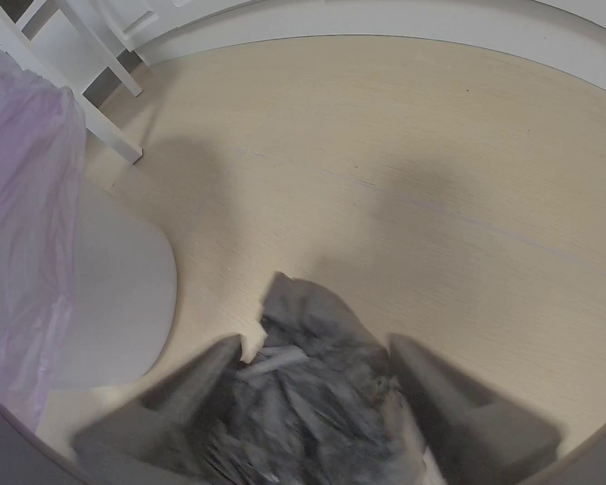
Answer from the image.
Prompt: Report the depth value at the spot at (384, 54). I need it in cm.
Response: Around 24.1 centimetres.

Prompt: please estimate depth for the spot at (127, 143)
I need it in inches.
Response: Around 12.1 inches.

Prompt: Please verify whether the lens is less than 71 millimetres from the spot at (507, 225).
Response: No.

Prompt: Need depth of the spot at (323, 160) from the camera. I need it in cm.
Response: Around 20.8 centimetres.

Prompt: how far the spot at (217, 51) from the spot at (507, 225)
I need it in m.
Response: Around 0.626 metres.

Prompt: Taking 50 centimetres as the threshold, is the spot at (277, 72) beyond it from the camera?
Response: No.

